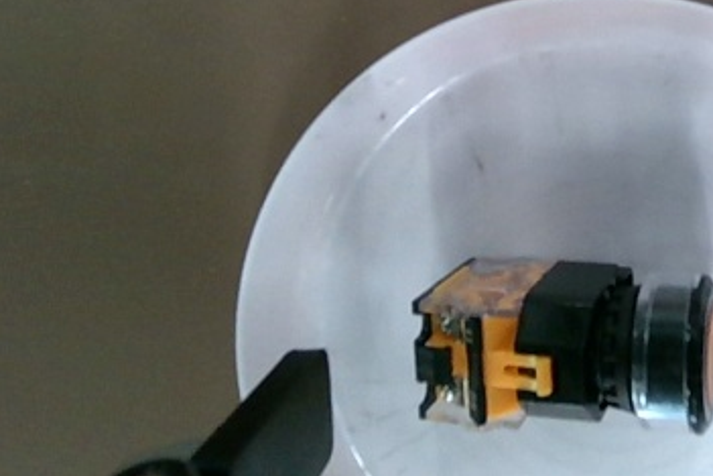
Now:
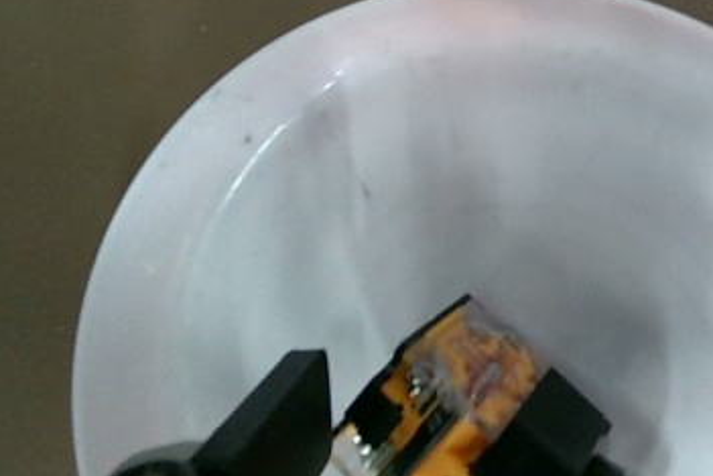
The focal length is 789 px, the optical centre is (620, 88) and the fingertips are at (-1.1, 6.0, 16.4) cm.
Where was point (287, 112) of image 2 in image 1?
[414, 98]
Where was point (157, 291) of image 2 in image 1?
[305, 243]
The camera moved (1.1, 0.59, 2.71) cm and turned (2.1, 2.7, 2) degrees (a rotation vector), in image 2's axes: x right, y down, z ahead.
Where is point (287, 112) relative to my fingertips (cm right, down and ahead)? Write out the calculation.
Match in image 1: (414, 98)
Lens distortion: small
Corrected for the turn = (414, 98) rotated by (-2.1, -2.7, -2) degrees = (374, 135)
Disparity in x = 374 - 287 = 87 px
Pixels from centre = 374 - 620 = -246 px
Depth = (focal length * move right - pixels from centre * move ahead) / disparity = (789 * 1.1 - (-246) * 2.71) / 87 = (867.9 - (-666.66)) / 87 = 1534.56 / 87 = 17.6 cm
Right of the camera = (x - centre x) * depth / focal length = (287 - 620) * 17.6 / 789 = -7.4 cm
Down from the camera = (y - centre y) * depth / focal length = (112 - 88) * 17.6 / 789 = 0.5 cm
From the fingertips = (right, down, depth) - fingertips = (-7.4, 0.5, 17.6) - (-1.1, 6.0, 16.4) = (-6.3, -5.5, 1.2) cm
If I closed now, would that point be between the fingertips? no
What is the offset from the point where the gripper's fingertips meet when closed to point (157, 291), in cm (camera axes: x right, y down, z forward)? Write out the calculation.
Match in image 1: (305, 243)
Lens distortion: small
Corrected for the turn = (305, 243) rotated by (-2.1, -2.7, -2) degrees = (265, 289)
Disparity in x = 265 - 157 = 108 px
Pixels from centre = 265 - 620 = -355 px
Depth = (focal length * move right - pixels from centre * move ahead) / disparity = (789 * 1.1 - (-355) * 2.71) / 108 = (867.9 - (-962.05)) / 108 = 1829.95 / 108 = 16.9 cm
Right of the camera = (x - centre x) * depth / focal length = (157 - 620) * 16.9 / 789 = -9.9 cm
Down from the camera = (y - centre y) * depth / focal length = (291 - 88) * 16.9 / 789 = 4.3 cm
From the fingertips = (right, down, depth) - fingertips = (-9.9, 4.3, 16.9) - (-1.1, 6.0, 16.4) = (-8.8, -1.7, 0.5) cm
If I closed now, would that point be between the fingertips? no
